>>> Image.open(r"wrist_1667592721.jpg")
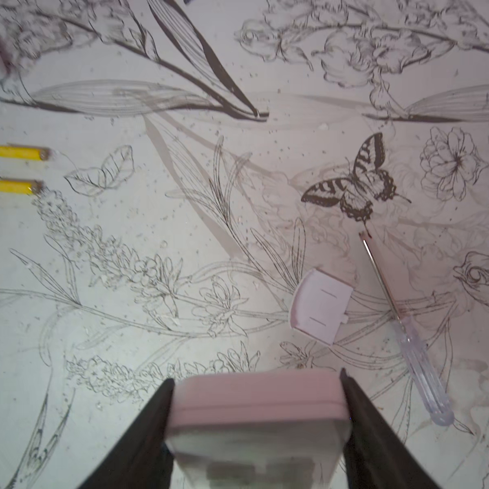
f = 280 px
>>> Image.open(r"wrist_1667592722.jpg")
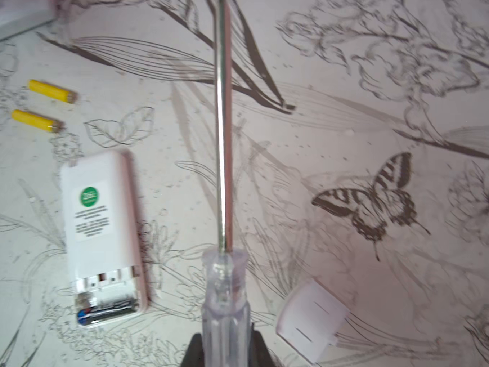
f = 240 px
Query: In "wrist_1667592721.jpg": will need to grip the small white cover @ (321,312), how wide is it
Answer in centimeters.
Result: 4.6 cm
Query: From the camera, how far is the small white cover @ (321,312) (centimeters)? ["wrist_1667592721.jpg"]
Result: 22.5 cm
